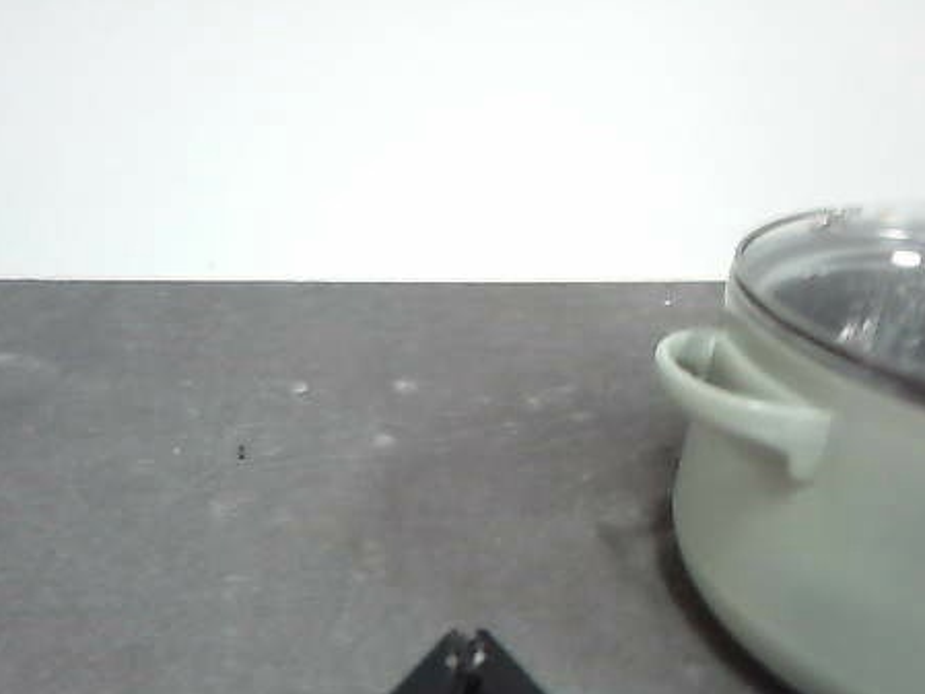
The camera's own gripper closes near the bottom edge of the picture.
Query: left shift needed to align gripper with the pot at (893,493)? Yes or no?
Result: No.
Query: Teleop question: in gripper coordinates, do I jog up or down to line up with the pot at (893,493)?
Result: Down.
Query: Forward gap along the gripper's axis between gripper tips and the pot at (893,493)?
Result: Approx. 15.0 centimetres.
